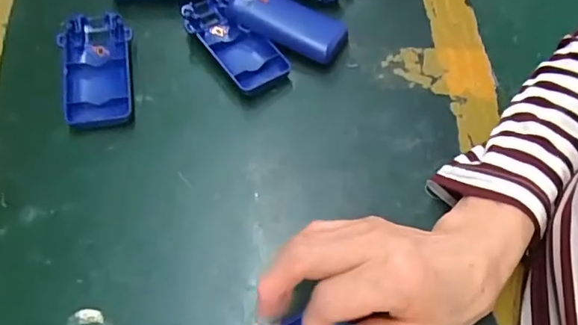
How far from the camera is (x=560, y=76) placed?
1.051 ft

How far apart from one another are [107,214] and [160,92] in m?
0.102

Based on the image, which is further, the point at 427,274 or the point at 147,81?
the point at 147,81

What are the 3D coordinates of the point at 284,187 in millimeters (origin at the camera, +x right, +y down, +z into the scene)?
(-2, 18, 351)

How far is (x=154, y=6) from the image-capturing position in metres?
0.433

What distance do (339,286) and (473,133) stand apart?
19.0cm

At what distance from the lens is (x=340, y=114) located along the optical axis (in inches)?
14.91

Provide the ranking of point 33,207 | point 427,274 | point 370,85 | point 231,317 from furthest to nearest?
1. point 370,85
2. point 33,207
3. point 231,317
4. point 427,274

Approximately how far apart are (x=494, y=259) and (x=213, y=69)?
0.251 meters

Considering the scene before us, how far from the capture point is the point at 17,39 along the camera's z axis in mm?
422

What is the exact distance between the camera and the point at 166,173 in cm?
36.1

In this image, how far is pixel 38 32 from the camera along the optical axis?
427 mm

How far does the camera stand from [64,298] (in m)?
0.323

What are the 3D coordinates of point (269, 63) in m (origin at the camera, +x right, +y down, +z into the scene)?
(-0.014, -0.075, 0.392)

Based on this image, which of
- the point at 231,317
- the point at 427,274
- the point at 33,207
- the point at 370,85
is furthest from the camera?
the point at 370,85

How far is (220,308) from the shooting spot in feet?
1.046

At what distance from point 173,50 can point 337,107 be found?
0.140m

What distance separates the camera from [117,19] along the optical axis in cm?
40.4

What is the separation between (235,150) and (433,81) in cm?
16.4

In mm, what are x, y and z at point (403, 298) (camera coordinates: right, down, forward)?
(53, 63, 226)

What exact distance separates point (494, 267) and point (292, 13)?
0.251 metres

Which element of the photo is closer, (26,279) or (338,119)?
(26,279)

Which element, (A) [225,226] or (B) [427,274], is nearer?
(B) [427,274]
